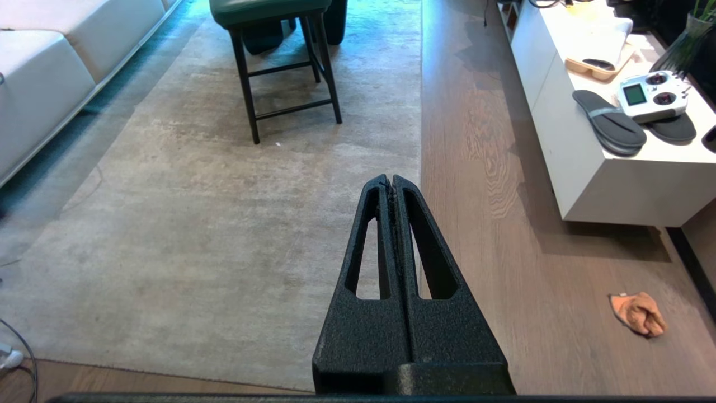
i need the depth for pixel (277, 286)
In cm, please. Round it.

123 centimeters

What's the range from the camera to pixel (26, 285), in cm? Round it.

125 centimeters

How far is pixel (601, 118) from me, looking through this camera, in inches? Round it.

41 inches

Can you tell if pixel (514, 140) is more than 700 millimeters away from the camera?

yes

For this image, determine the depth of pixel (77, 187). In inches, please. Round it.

60 inches

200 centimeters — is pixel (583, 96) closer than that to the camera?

yes

